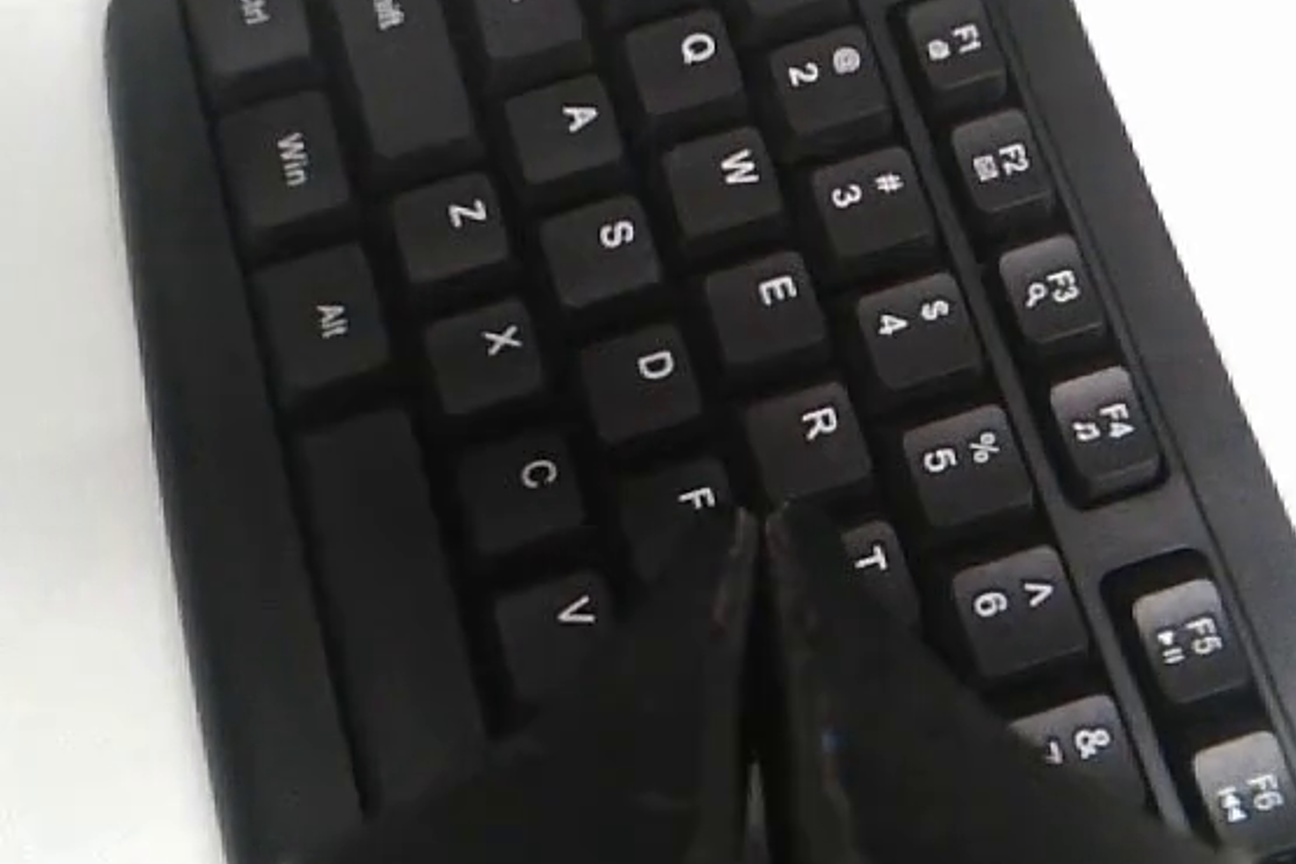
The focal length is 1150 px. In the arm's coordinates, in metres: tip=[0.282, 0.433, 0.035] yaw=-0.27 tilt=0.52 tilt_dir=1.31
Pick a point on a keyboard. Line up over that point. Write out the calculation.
Keyboard: at (598, 187)
Going straight down, the gripper lands at: (753, 627)
Offset right in the image ≈ -0.023 m
Offset up in the image ≈ 0.059 m
Image right, in the arm's axes = (cos(yaw), sin(yaw)) = (cos(-0.27), sin(-0.27)) = (0.964, -0.267)
Image up, in the arm's axes = (-sin(yaw), cos(yaw)) = (0.267, 0.964)
Move = offset right × image right + offset up × image up = -0.023 × (0.964, -0.267) + 0.059 × (0.267, 0.964) = (-0.006, 0.063) m
New position = tip + move = (0.282, 0.433) + (-0.006, 0.063) = (0.276, 0.496) m
Distance to move = √((-0.006)² + 0.063²) = 0.063 m
Already lined up (within 0.02 m)? 0.063 ≥ 0.02, so no
